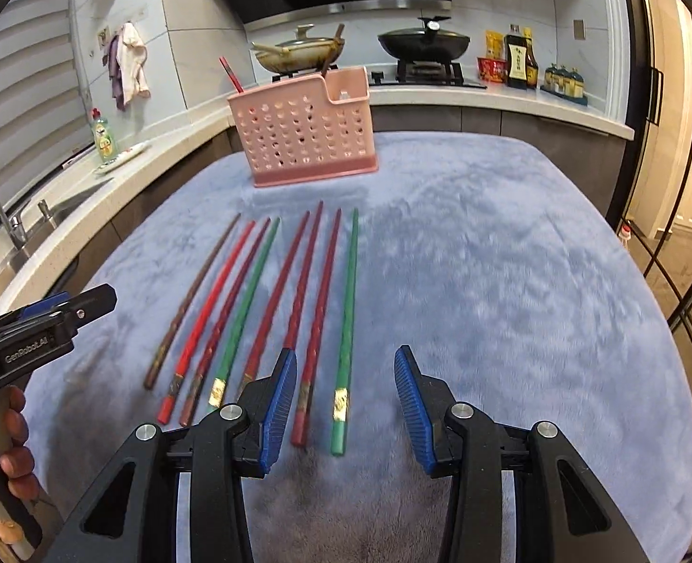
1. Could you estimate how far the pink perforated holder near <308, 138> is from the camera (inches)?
The camera is 13.7 in from the pink perforated holder near <308, 138>.
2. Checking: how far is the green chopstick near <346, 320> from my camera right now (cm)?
About 20.0 cm from the camera.
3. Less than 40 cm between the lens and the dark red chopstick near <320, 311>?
Yep
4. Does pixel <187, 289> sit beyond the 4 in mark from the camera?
Yep
